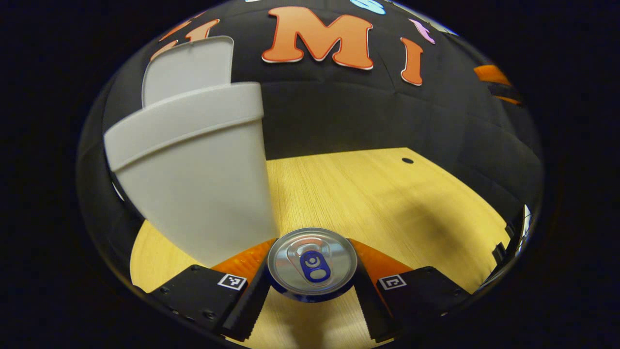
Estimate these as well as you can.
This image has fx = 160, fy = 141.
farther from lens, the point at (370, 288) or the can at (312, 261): The can at (312, 261).
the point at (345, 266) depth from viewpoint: 96 millimetres.
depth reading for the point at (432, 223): 298 millimetres.
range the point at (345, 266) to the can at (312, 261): 25 millimetres.
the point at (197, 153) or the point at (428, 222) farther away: The point at (428, 222).
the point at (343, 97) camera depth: 454 millimetres.
